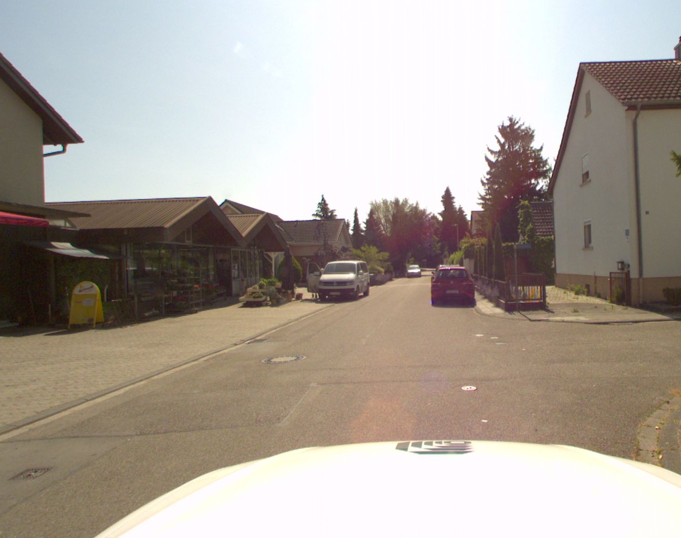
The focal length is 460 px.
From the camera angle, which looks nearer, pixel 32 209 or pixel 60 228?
pixel 32 209

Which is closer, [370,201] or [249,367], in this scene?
[249,367]

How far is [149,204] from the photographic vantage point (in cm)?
2115

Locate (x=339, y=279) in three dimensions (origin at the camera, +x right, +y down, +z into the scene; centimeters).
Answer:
(21, 48, 2276)

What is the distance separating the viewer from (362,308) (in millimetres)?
18259

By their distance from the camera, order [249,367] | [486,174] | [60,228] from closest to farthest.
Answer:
1. [249,367]
2. [60,228]
3. [486,174]

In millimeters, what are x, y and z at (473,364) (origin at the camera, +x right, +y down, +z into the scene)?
(2078, 1437, 6785)

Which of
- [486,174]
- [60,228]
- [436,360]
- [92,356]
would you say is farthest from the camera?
[486,174]

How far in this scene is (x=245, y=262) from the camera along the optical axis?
27.9 m

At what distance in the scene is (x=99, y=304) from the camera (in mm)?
15589

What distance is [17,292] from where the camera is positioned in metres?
16.4

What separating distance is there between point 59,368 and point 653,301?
49.1ft

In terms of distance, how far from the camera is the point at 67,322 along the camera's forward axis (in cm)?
1511

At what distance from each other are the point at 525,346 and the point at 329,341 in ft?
13.9

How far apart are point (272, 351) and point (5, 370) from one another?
4.62 metres

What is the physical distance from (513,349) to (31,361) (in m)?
9.36

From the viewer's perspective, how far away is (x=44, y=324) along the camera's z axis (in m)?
17.4

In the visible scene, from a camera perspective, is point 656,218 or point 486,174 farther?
point 486,174

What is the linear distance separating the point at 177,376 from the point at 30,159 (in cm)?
1262

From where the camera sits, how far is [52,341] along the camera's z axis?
1306 centimetres

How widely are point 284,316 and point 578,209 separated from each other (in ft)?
42.8

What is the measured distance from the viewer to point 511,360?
22.8 ft

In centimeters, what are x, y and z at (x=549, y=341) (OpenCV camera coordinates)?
(407, 139, 831)
